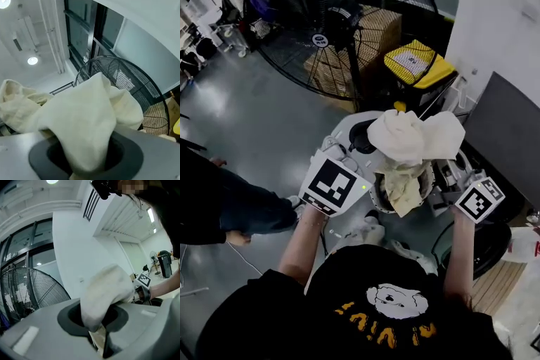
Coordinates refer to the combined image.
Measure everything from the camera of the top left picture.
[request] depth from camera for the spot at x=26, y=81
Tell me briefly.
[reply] The camera is separated from the spot at x=26, y=81 by 481.3 centimetres.
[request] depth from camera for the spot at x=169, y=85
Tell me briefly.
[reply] The camera is separated from the spot at x=169, y=85 by 108.4 centimetres.
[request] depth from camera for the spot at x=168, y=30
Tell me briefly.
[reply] The camera is separated from the spot at x=168, y=30 by 52.5 centimetres.
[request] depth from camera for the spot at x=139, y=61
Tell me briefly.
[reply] The camera is separated from the spot at x=139, y=61 by 134.6 centimetres.
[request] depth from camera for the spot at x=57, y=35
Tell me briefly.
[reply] The camera is separated from the spot at x=57, y=35 by 339.6 centimetres.
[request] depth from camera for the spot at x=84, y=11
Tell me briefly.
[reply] The camera is separated from the spot at x=84, y=11 by 188.3 centimetres.
